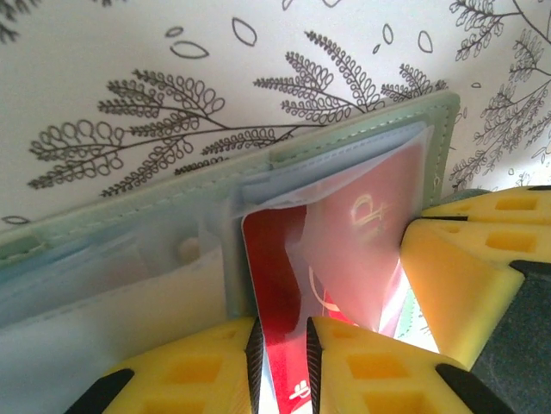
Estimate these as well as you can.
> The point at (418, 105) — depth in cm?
8.9
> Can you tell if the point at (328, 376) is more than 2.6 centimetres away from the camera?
Yes.
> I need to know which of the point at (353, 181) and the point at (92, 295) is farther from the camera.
point at (353, 181)
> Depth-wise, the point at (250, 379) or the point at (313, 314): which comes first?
point at (250, 379)
